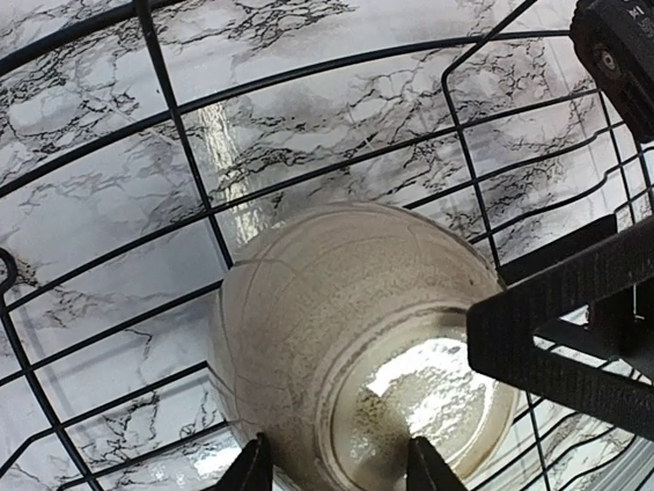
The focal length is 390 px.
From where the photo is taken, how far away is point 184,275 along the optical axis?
161 millimetres

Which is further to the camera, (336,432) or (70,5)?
(70,5)

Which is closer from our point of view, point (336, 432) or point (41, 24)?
point (336, 432)

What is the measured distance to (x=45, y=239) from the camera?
0.473 ft

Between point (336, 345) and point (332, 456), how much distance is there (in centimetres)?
3.0

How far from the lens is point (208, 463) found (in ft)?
0.528

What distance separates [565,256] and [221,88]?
17.2 centimetres

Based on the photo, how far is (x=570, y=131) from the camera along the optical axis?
22.4 centimetres

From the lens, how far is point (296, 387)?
9.0 cm

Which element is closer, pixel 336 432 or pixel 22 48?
pixel 336 432

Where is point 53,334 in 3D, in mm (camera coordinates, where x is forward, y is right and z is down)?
(144, -124, 39)

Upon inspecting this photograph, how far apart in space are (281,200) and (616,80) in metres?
0.147

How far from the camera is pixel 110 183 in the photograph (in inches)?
6.03

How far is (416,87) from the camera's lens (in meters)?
0.192

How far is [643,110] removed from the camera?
0.325ft

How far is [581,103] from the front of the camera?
0.230 m

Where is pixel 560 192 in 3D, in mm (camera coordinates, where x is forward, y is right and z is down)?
(219, 150, -35)

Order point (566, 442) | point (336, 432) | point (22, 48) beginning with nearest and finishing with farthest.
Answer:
point (336, 432), point (22, 48), point (566, 442)

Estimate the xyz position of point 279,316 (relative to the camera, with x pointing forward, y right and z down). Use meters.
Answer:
(0.099, -0.012, 0.018)

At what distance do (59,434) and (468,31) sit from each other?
313mm

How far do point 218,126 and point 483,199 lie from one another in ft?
0.466

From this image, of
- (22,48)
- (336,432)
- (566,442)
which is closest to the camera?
(336,432)

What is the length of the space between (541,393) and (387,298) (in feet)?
0.140
